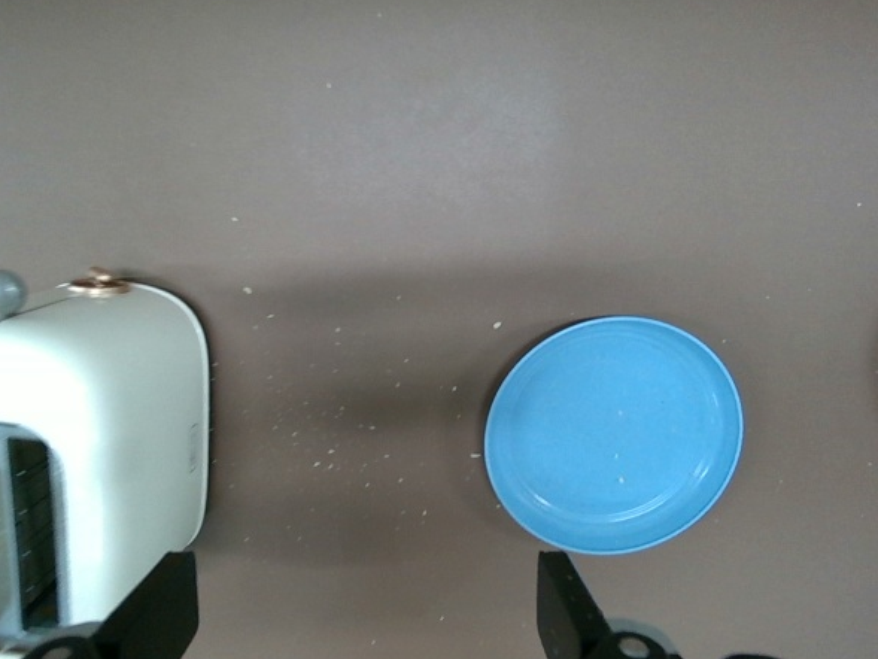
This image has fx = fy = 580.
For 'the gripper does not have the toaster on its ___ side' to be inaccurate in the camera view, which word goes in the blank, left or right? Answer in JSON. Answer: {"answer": "left"}
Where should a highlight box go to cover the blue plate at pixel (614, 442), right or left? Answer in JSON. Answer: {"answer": "right"}
